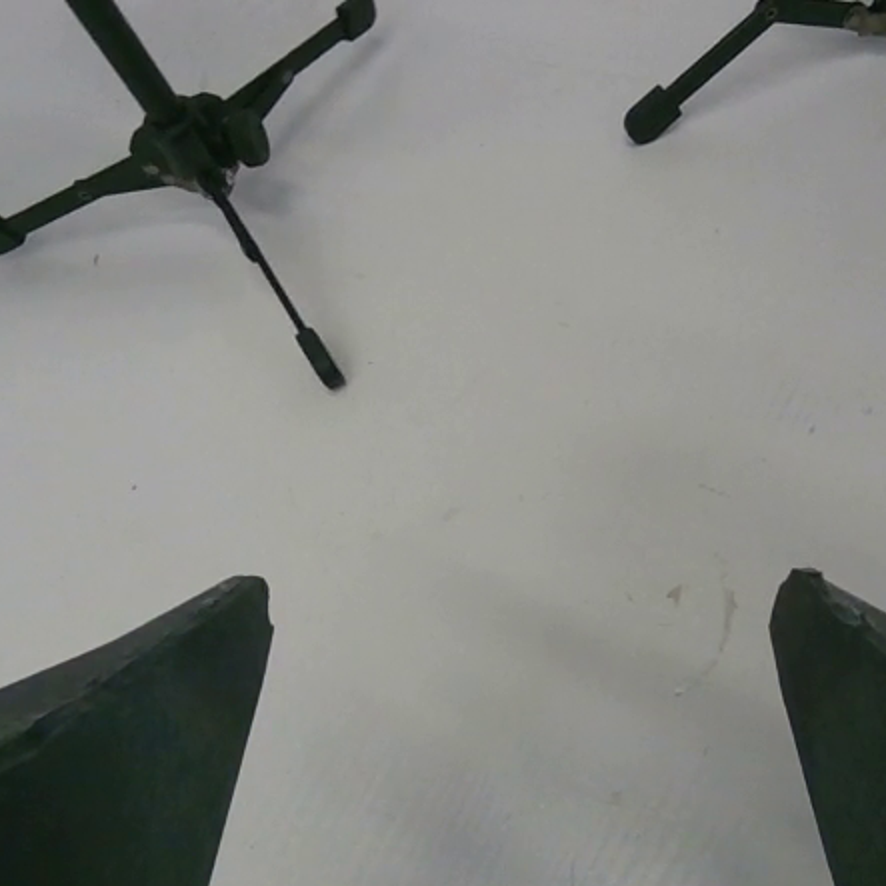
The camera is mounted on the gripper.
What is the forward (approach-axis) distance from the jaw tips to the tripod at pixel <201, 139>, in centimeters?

23

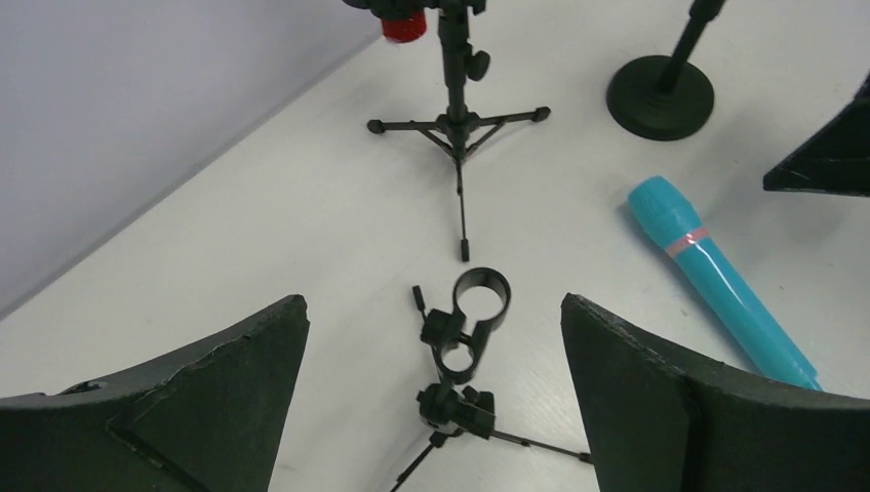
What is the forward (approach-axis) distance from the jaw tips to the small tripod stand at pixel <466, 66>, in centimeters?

23

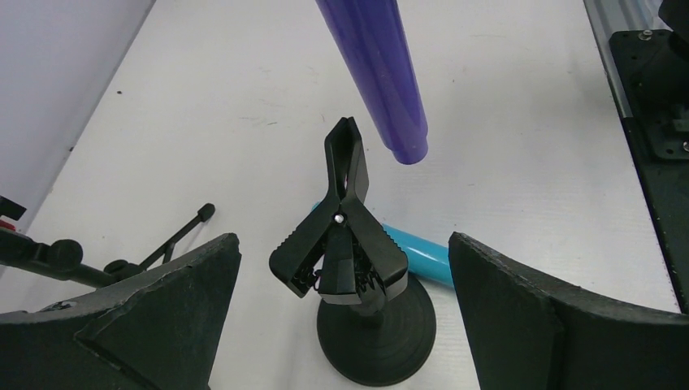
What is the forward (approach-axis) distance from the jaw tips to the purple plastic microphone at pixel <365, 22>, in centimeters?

6

